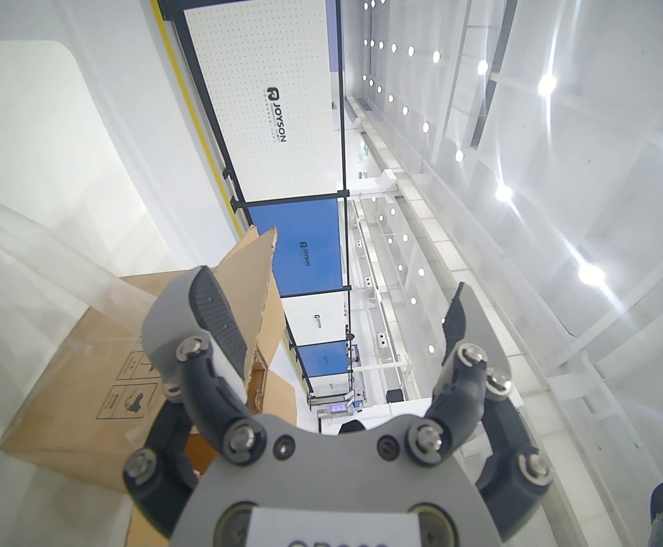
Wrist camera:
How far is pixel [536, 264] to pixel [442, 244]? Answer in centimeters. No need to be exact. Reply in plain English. Just about 278 centimeters.
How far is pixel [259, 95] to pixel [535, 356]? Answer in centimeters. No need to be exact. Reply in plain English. Just about 713 centimeters.
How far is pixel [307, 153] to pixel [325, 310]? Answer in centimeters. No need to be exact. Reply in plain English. Just about 233 centimeters.
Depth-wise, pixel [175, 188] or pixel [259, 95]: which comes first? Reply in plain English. Pixel [175, 188] is nearer.
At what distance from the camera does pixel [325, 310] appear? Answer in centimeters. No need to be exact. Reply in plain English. Around 386 centimeters.
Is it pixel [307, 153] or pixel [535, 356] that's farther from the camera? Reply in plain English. It would be pixel [535, 356].
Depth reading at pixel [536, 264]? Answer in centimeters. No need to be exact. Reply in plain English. Close to 497 centimeters.
